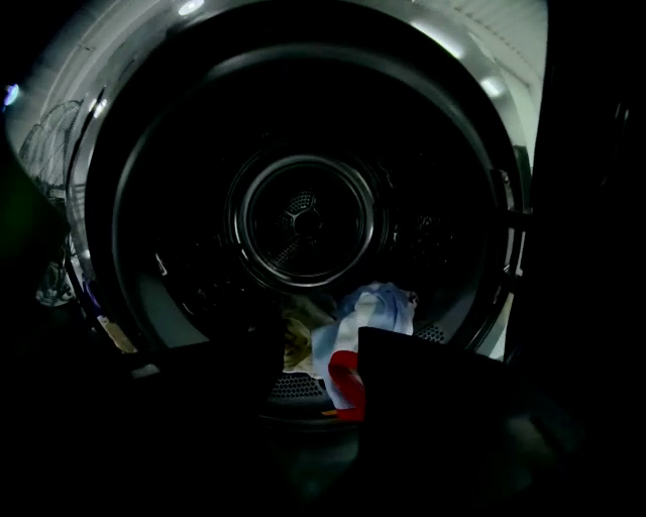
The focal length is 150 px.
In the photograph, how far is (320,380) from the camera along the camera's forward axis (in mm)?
184

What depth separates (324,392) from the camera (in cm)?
17.1

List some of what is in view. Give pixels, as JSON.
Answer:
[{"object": "olive cloth", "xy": [294, 341]}]
